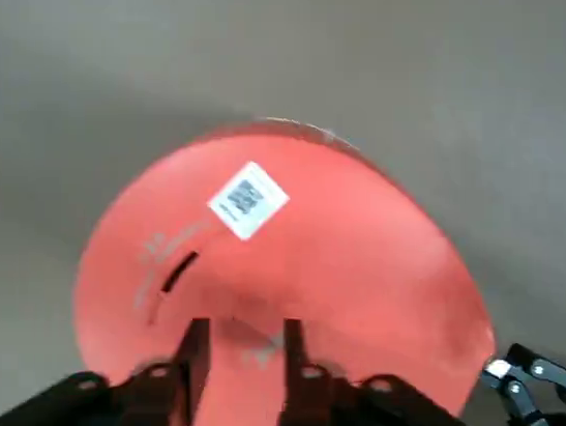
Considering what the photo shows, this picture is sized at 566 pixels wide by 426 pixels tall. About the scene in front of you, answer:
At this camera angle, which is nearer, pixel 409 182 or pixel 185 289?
pixel 185 289

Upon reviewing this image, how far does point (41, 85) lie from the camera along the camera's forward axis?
34.1 cm

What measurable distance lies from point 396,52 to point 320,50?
2.40 inches

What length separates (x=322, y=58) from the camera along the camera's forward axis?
0.326m

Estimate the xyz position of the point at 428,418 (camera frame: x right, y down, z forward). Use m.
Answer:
(0.033, 0.046, 0.091)

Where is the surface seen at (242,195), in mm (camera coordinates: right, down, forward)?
(-17, -7, 166)

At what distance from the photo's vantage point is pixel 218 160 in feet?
0.543

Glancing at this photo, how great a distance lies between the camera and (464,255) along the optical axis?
35.3 centimetres

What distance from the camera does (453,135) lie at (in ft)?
1.091

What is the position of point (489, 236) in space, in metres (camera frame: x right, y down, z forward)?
(0.177, 0.020, 0.349)

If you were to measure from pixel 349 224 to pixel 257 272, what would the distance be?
43mm

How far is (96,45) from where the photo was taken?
332 mm

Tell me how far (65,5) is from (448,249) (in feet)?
1.156

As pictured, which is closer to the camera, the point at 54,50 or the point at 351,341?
the point at 351,341

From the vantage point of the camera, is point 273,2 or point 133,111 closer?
point 273,2

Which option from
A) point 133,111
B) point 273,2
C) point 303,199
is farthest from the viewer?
point 133,111

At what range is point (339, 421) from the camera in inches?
3.84

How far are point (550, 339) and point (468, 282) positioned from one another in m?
0.271

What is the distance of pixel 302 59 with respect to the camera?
12.85 inches

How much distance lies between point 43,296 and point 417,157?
0.373 metres

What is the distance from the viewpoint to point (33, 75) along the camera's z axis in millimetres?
340

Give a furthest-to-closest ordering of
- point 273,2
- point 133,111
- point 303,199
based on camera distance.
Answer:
1. point 133,111
2. point 273,2
3. point 303,199

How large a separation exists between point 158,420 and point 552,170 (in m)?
0.361
